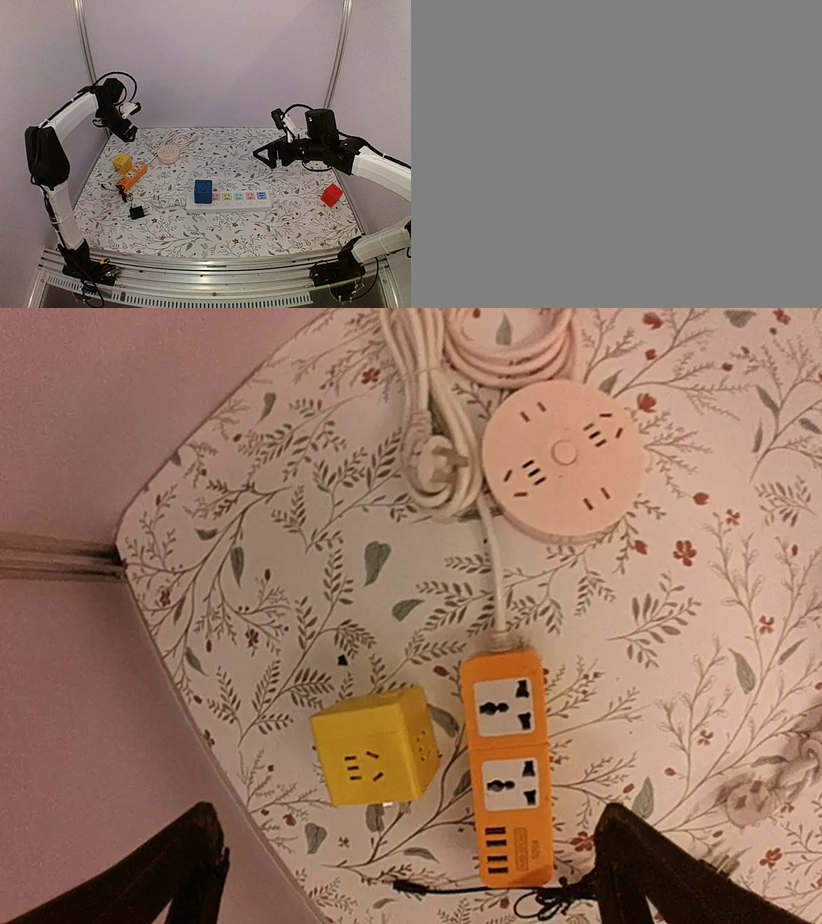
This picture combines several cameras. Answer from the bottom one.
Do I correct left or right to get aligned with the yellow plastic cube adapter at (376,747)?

Left.

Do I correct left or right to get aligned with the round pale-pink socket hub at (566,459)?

Right.

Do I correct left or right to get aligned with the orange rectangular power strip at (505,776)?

Right.

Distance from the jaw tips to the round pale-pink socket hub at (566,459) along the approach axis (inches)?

Roughly 7.5 in.

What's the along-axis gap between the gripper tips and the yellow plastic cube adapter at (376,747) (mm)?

Roughly 123 mm.

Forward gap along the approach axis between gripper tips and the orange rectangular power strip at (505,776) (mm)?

Roughly 120 mm.

